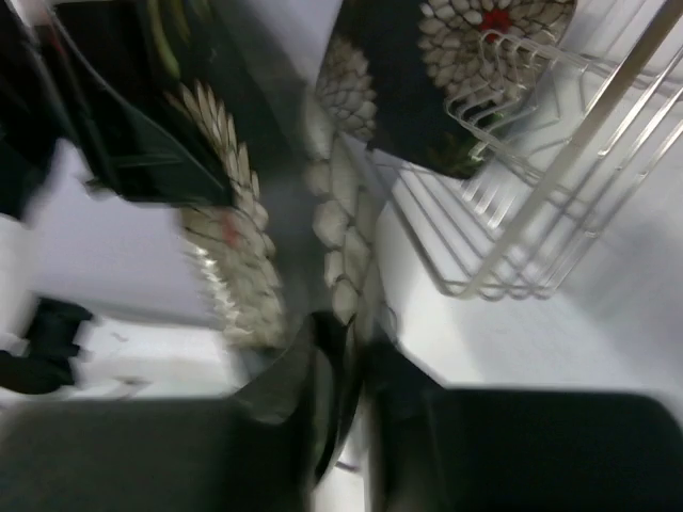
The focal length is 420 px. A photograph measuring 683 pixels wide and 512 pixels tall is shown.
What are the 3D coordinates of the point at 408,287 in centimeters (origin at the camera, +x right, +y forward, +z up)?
(8.2, 56.2, -3.8)

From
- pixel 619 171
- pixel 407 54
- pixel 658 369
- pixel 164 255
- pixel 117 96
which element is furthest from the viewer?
pixel 164 255

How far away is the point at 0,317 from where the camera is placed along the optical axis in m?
0.383

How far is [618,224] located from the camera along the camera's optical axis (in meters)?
0.312

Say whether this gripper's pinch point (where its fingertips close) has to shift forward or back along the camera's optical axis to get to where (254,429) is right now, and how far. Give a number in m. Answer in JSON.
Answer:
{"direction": "back", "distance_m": 0.107}

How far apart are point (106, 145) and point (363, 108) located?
259 millimetres

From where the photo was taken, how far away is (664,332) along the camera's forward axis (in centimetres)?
26.6

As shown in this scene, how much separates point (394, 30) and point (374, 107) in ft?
0.229

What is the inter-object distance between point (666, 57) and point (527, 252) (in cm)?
17.8

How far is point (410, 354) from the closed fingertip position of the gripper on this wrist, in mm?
392

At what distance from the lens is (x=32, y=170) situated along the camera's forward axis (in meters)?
0.280

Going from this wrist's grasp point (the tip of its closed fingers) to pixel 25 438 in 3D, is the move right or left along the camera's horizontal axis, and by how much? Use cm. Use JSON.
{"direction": "left", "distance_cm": 2.3}

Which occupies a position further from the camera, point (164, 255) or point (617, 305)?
point (164, 255)

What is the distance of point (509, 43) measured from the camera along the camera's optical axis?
384 millimetres

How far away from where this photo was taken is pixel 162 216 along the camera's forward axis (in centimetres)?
71.3

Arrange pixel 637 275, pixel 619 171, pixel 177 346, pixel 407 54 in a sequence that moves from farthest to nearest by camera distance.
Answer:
pixel 177 346, pixel 407 54, pixel 619 171, pixel 637 275

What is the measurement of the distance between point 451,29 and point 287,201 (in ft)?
1.042

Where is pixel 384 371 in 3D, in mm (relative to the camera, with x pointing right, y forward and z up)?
(8, 91, -24)

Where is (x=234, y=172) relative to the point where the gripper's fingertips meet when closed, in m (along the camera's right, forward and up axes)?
(-0.049, 0.041, 0.063)

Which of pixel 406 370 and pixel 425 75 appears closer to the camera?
pixel 406 370

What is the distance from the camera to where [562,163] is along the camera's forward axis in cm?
24.0

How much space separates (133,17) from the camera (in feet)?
0.648

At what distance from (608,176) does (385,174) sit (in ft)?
1.344

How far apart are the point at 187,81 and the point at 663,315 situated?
311 millimetres

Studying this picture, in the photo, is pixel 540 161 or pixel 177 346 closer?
pixel 540 161

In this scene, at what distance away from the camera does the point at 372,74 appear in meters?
0.400

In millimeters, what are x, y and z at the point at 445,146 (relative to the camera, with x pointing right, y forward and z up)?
(102, 432, 116)
